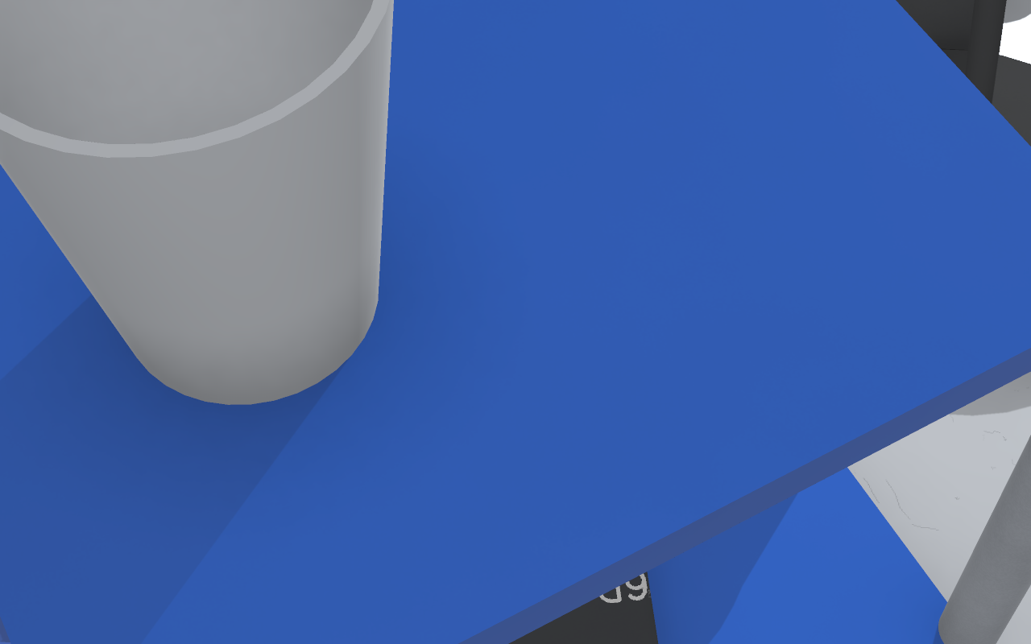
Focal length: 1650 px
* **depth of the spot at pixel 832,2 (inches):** 18
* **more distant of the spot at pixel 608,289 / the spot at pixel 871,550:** spot at pixel 871,550
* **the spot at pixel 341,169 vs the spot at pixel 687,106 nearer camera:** spot at pixel 341,169
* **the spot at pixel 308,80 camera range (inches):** 15
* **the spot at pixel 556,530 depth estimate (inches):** 15
